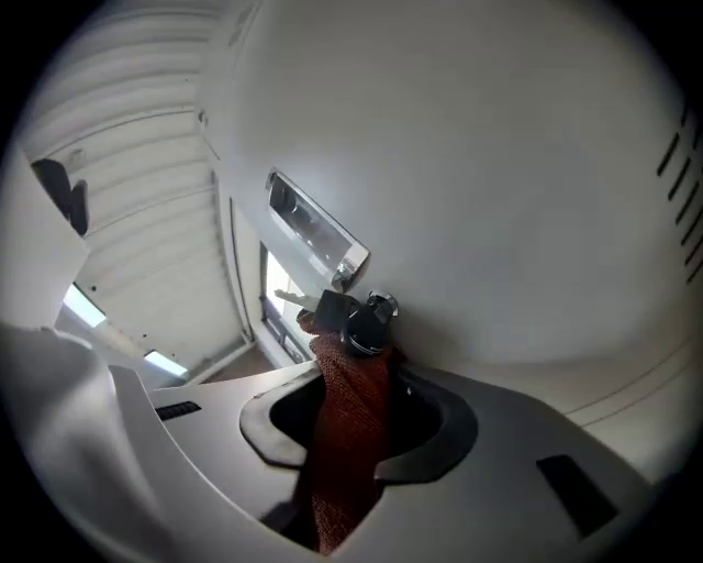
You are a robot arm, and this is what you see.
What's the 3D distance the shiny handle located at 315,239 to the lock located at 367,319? Close to 6.1 cm.
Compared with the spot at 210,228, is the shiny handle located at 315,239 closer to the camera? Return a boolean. true
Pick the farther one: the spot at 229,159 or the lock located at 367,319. The spot at 229,159 is more distant.
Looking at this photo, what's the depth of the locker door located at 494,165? I'd say 3.8 cm.
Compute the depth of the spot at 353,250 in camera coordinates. That's 9.0 cm.
